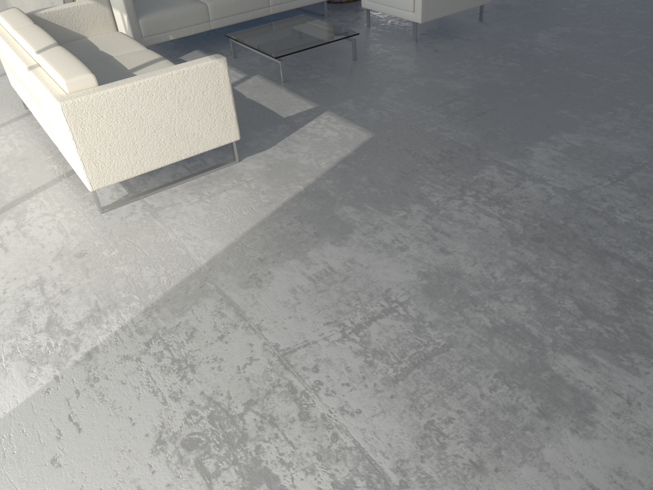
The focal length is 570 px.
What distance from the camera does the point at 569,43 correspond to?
13.9 feet

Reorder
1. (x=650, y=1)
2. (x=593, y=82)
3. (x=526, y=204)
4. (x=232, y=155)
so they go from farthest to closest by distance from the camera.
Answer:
(x=650, y=1) > (x=593, y=82) > (x=232, y=155) > (x=526, y=204)

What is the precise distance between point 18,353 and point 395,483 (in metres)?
1.42

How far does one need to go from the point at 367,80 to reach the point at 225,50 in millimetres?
1442

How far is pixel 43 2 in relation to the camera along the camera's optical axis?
462cm

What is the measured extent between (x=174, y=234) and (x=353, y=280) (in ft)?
2.94

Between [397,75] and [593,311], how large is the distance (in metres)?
2.47

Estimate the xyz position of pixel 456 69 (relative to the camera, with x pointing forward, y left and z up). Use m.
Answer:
(4.00, -0.91, 1.23)

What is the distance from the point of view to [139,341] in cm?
206

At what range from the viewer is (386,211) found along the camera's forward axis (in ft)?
8.62

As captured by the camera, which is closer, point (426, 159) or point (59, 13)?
point (426, 159)

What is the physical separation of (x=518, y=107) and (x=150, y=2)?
307 centimetres

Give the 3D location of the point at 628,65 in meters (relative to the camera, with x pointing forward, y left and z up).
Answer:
(3.84, -2.04, 1.22)

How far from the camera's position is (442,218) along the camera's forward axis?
2.55 meters

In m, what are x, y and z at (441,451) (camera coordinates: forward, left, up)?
(1.62, -0.33, -0.59)

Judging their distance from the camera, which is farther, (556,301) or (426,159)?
(426,159)

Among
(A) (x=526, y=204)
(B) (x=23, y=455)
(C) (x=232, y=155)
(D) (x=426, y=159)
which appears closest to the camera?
(B) (x=23, y=455)

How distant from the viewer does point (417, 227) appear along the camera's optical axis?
2504 millimetres

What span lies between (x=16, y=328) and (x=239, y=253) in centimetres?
90

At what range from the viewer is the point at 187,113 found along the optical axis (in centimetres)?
275

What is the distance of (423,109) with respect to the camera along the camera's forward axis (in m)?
3.50

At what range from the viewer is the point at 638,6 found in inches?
192

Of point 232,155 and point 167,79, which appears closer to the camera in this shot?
point 167,79
